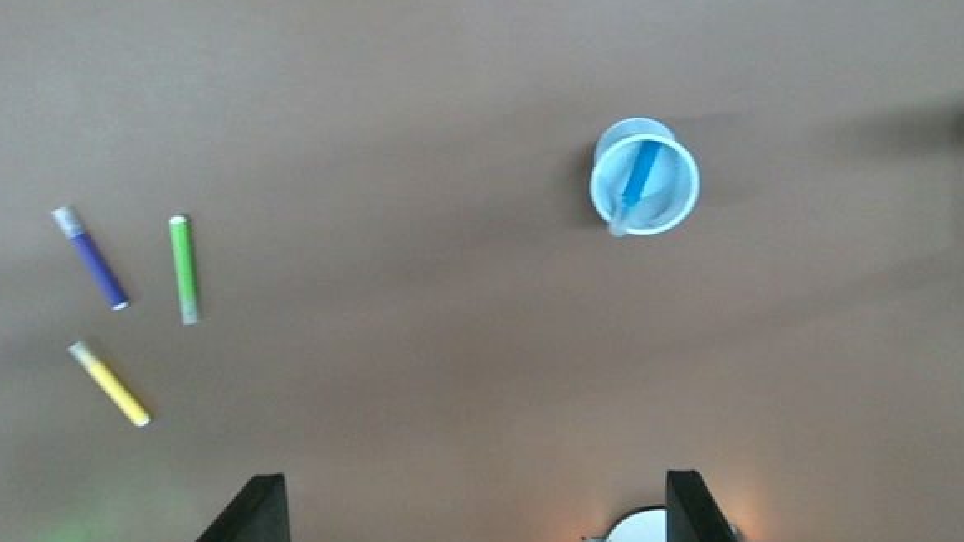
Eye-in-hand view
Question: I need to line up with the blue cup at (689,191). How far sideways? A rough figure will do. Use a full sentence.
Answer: Centering the tool tip on the blue cup at (689,191) calls for a sideways translation of 16 centimetres to the right.

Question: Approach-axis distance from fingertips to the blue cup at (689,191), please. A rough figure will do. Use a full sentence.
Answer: The blue cup at (689,191) lies ahead of the gripper tips, along the gripper axis, by 40 centimetres.

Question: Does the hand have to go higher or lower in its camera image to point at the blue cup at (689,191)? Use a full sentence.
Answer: In the camera picture, the vertical way to aim at the blue cup at (689,191) is up.

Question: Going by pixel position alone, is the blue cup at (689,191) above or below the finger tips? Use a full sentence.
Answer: In the picture, the blue cup at (689,191) is above the finger tips.

